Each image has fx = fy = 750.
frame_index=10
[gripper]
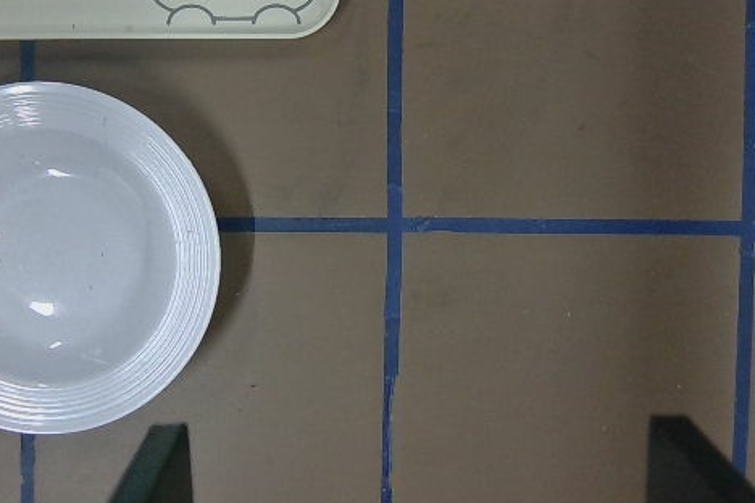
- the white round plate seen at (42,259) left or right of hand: left
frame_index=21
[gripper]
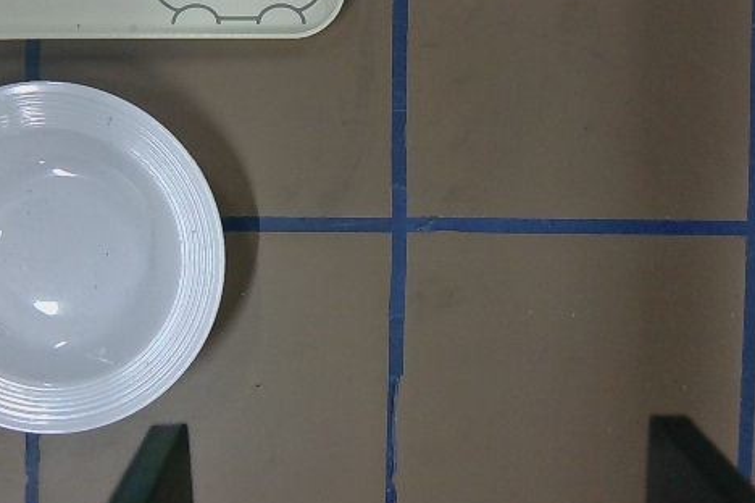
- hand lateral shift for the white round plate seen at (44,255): 22.2 cm to the left
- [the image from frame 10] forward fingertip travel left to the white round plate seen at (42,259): 33.7 cm
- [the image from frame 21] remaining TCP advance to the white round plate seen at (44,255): 33.7 cm
